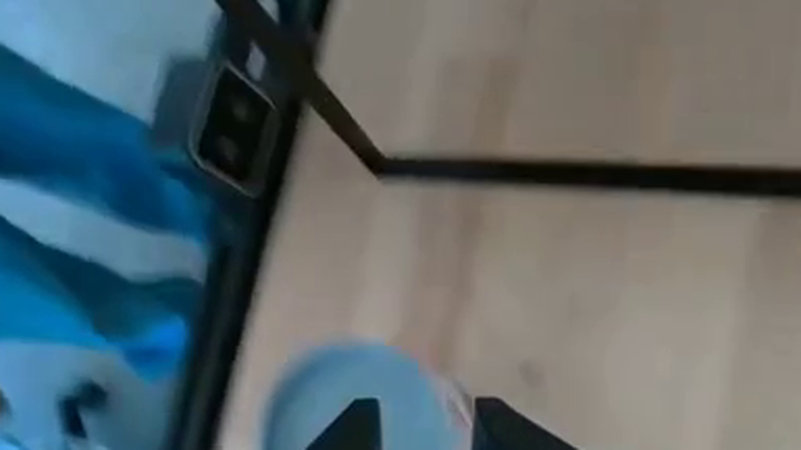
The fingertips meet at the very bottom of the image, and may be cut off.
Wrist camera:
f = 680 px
aim check on the grey-topped can at (415, 417), tolerance 33 millimeters
Answer yes or no. Answer: No.
fingertips to the grey-topped can at (415, 417), forward component along the tool axis only in millimetres? Tell me briefly. Answer: About 86 millimeters along the axis.
